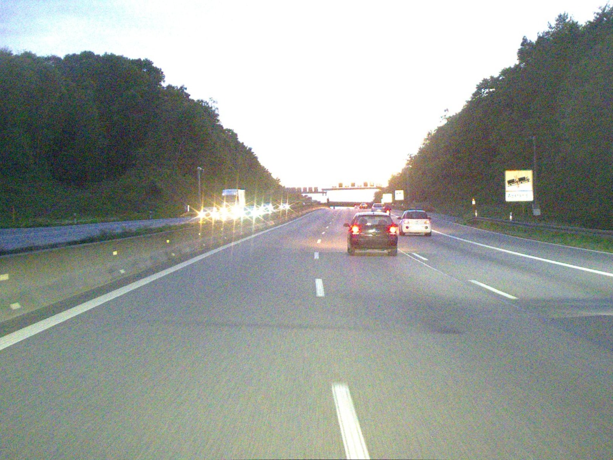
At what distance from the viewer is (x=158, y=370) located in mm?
12449

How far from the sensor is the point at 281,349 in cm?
1454

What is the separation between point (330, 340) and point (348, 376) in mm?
3342

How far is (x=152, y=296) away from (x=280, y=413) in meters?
13.0

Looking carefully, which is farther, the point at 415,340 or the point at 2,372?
the point at 415,340

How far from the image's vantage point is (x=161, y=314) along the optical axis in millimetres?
19036

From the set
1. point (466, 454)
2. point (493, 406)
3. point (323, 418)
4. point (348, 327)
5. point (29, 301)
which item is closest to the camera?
point (466, 454)

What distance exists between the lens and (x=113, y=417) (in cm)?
964

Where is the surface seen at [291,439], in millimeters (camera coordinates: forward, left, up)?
(8884, 99, -1405)

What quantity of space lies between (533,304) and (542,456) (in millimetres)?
14010

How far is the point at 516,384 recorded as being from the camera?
38.5 feet

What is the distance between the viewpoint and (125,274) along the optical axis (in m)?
27.5

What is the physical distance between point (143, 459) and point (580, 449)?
283 centimetres

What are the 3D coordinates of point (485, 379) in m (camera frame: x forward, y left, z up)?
(12.11, -1.65, -1.37)

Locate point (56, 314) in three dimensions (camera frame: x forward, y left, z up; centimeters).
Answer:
(1856, 352, -119)

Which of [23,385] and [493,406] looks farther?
[23,385]

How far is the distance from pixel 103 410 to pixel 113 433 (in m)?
0.98

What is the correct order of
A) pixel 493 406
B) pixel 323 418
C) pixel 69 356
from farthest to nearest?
pixel 69 356 → pixel 493 406 → pixel 323 418

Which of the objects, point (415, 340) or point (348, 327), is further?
point (348, 327)

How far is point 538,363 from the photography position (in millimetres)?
13435

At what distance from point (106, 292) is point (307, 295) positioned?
140 inches

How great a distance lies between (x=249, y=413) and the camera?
9925 mm

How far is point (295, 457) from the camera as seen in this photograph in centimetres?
823
